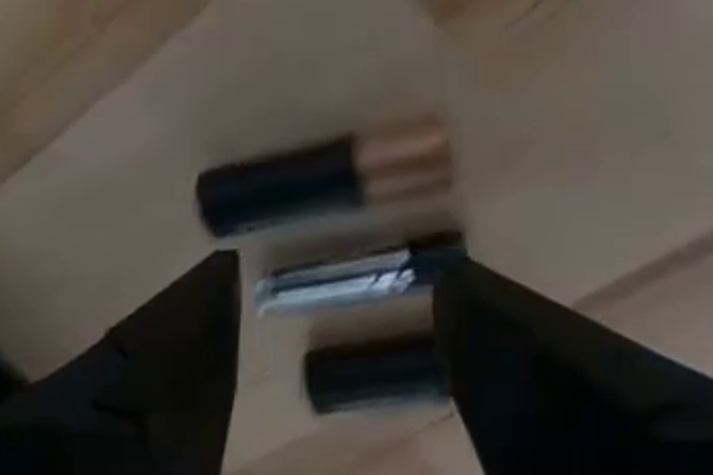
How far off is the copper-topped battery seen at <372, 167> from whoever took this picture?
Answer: The copper-topped battery seen at <372, 167> is at a depth of 124mm.
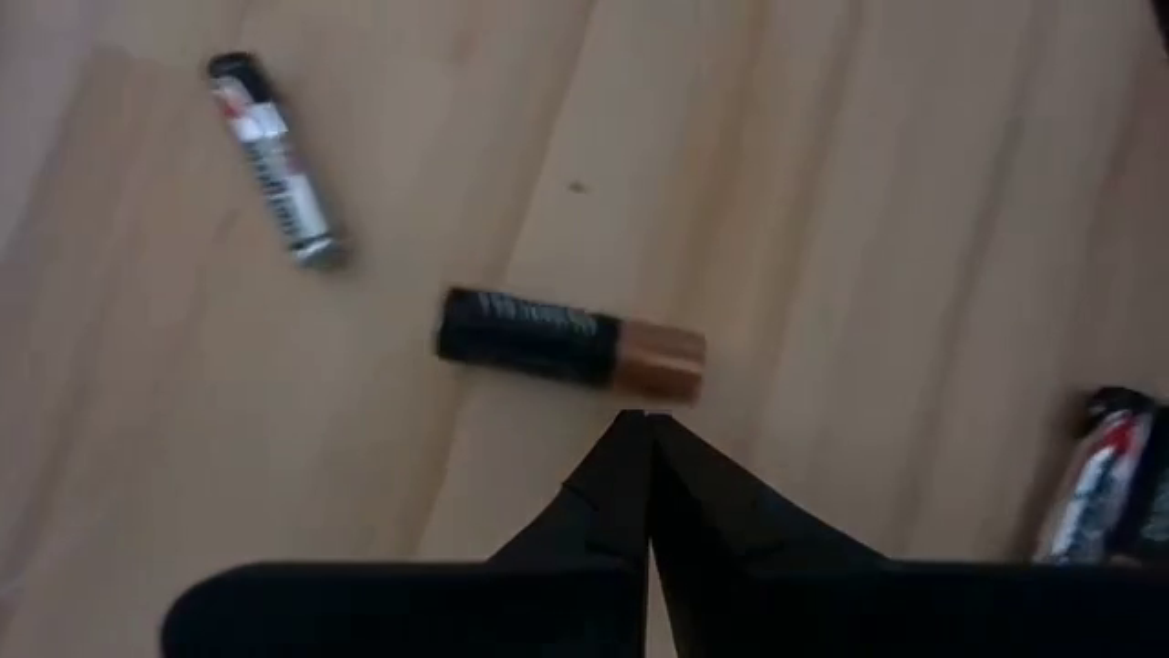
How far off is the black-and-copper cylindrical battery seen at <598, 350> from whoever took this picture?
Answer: The black-and-copper cylindrical battery seen at <598, 350> is at a depth of 106mm.
